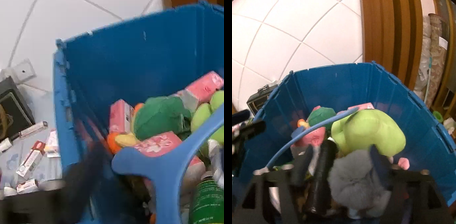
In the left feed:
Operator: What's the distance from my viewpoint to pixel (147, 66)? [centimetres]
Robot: 54.6
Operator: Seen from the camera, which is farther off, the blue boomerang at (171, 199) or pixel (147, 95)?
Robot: pixel (147, 95)
